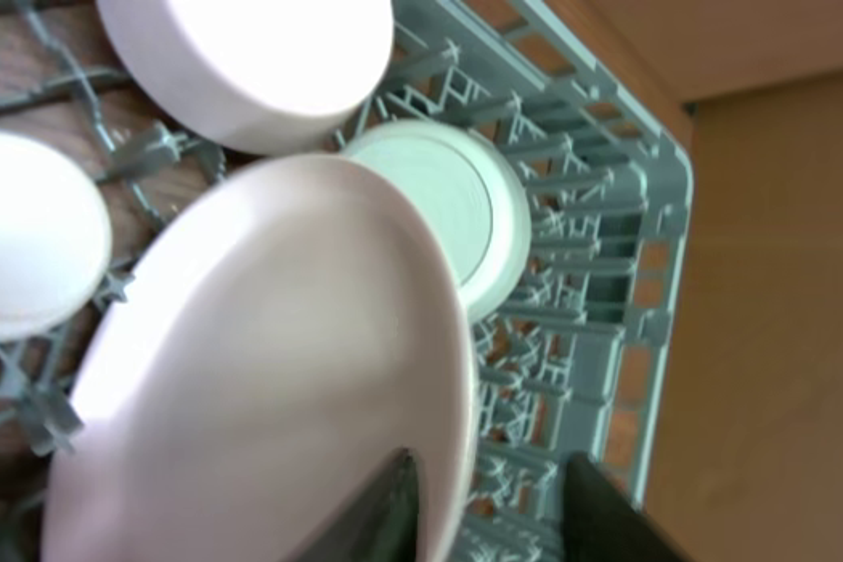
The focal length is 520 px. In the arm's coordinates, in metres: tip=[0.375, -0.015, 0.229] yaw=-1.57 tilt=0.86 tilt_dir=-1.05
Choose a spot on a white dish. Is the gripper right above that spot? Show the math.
White dish: at (452, 174)
Where the gripper would land: (206, 360)
Offset right in the image ≈ 0.094 m
Offset up in the image ≈ 0.081 m
Image right, in the arm's axes = (cos(yaw), sin(yaw)) = (cos(-1.57), sin(-1.57)) = (0.001, -1.000)
Image up, in the arm's axes = (-sin(yaw), cos(yaw)) = (1.000, 0.001)
Move = offset right × image right + offset up × image up = 0.094 × (0.001, -1.000) + 0.081 × (1.000, 0.001) = (0.081, -0.094) m
New position = tip + move = (0.375, -0.015) + (0.081, -0.094) = (0.456, -0.109) m
Distance to move = √(0.081² + (-0.094)²) = 0.124 m
Lined up (within 0.02 m)? 0.124 ≥ 0.02, so no
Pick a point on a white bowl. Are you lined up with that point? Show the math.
White bowl: at (259, 69)
Where the gripper would land: (206, 360)
Offset right in the image ≈ 0.015 m
Offset up in the image ≈ 0.113 m
Image right, in the arm's axes = (cos(yaw), sin(yaw)) = (cos(-1.57), sin(-1.57)) = (0.001, -1.000)
Image up, in the arm's axes = (-sin(yaw), cos(yaw)) = (1.000, 0.001)
Move = offset right × image right + offset up × image up = 0.015 × (0.001, -1.000) + 0.113 × (1.000, 0.001) = (0.113, -0.015) m
New position = tip + move = (0.375, -0.015) + (0.113, -0.015) = (0.488, -0.030) m
Distance to move = √(0.113² + (-0.015)²) = 0.114 m
Lined up (within 0.02 m)? 0.114 ≥ 0.02, so no
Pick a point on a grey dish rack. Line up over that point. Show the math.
Grey dish rack: at (577, 331)
Where the gripper would land: (206, 360)
Offset right in the image ≈ 0.299 m
Offset up in the image ≈ -0.017 m (as if seen from straight overhead; perspective puts the point's pixel above the landing spot)
Image right, in the arm's axes = (cos(yaw), sin(yaw)) = (cos(-1.57), sin(-1.57)) = (0.001, -1.000)
Image up, in the arm's axes = (-sin(yaw), cos(yaw)) = (1.000, 0.001)
Move = offset right × image right + offset up × image up = 0.299 × (0.001, -1.000) + (-0.017) × (1.000, 0.001) = (-0.017, -0.299) m
New position = tip + move = (0.375, -0.015) + (-0.017, -0.299) = (0.358, -0.314) m
Distance to move = √((-0.017)² + (-0.299)²) = 0.299 m
Lined up to begin with (within 0.02 m)? 0.299 ≥ 0.02, so no
